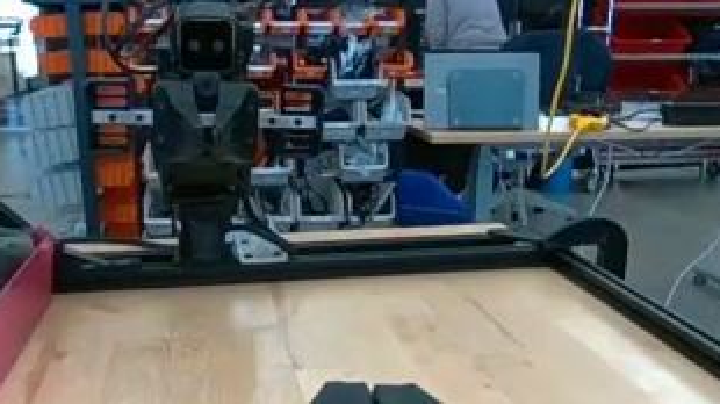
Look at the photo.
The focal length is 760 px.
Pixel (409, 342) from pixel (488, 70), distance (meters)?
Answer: Approx. 1.884 m.
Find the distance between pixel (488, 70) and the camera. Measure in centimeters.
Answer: Approx. 239.2 cm.
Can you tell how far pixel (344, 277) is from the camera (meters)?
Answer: Approx. 0.771 m.
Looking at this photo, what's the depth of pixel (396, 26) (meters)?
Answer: Approx. 2.343 m.
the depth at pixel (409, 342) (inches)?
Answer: Approx. 24.2 in.
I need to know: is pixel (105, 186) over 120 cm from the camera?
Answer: Yes.
